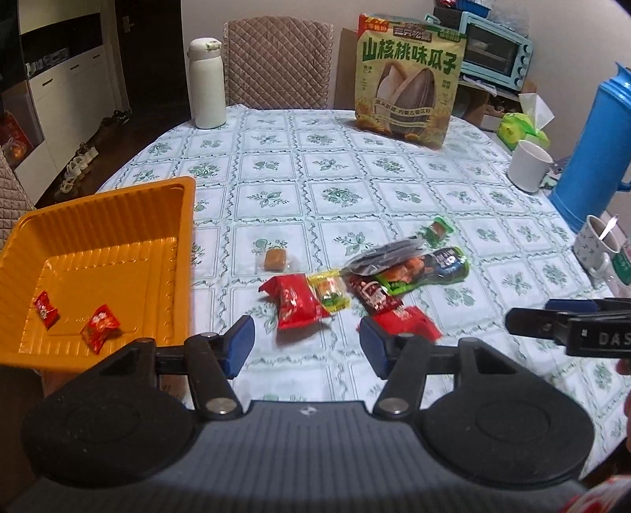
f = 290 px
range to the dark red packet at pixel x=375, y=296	27.2 cm
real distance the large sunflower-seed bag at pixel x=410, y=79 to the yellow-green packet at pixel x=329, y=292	41.4 cm
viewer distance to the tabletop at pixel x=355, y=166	45.5 cm
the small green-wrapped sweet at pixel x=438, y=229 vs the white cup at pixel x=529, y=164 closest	The small green-wrapped sweet
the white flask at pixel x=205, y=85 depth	47.1 cm
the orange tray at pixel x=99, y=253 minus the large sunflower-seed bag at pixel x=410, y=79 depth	-13.8 cm
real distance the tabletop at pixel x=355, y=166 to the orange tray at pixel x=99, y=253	39.6 cm
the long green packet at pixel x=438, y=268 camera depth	29.6 cm
